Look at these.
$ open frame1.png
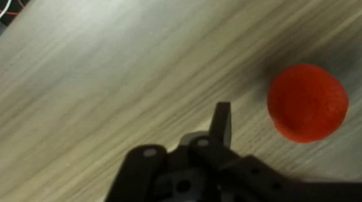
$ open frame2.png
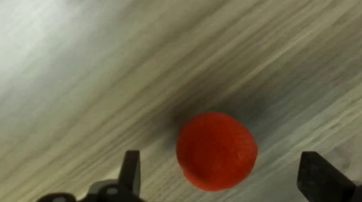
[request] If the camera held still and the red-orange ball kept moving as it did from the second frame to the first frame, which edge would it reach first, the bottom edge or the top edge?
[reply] The top edge
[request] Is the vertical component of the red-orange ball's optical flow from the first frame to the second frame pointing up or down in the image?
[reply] Down
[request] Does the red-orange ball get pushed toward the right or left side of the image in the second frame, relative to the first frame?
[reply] Left
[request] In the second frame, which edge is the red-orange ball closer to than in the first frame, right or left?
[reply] Left
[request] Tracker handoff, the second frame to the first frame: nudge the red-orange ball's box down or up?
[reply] Up
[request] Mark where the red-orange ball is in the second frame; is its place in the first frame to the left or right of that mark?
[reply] Right
